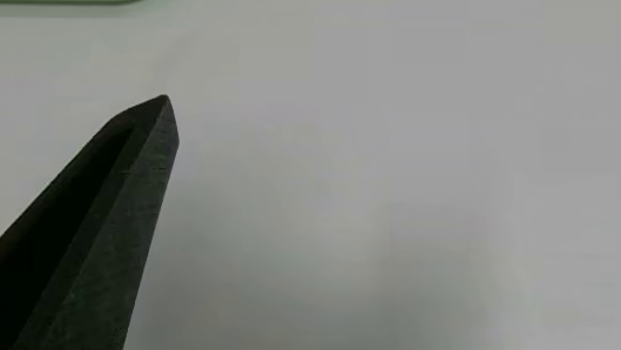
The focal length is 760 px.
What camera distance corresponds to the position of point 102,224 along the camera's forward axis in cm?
9.3

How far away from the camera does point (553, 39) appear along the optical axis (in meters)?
0.32

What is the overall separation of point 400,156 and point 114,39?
134 mm

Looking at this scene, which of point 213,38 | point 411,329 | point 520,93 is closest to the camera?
point 411,329

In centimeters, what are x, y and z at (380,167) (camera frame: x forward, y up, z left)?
(30.4, 0.3, -2.9)

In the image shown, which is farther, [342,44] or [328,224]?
[342,44]

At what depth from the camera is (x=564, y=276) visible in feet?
0.92

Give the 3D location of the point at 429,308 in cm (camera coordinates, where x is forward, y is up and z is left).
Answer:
(28.1, -4.9, -4.4)

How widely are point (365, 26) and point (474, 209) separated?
0.309 ft

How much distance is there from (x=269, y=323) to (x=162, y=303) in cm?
4.1

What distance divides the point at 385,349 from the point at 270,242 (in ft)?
0.20

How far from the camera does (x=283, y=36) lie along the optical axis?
32.9cm

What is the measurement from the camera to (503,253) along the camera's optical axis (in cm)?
28.6

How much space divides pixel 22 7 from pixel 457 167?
201mm

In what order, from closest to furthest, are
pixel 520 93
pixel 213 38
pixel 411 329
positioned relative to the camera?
1. pixel 411 329
2. pixel 520 93
3. pixel 213 38

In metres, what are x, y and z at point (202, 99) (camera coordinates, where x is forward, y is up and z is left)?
(0.322, 0.031, 0.044)

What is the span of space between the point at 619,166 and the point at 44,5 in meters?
0.25

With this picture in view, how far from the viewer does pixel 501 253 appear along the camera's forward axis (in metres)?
0.29

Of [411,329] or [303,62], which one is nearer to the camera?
[411,329]

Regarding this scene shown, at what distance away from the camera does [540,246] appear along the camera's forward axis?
286 mm

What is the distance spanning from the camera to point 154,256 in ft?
0.98

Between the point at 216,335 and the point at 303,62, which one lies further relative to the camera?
the point at 303,62

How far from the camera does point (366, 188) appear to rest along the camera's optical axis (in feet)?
0.99
